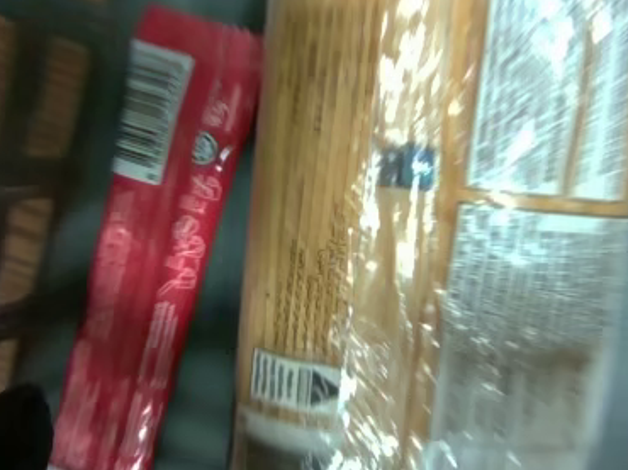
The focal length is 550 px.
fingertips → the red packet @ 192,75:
0.091 metres
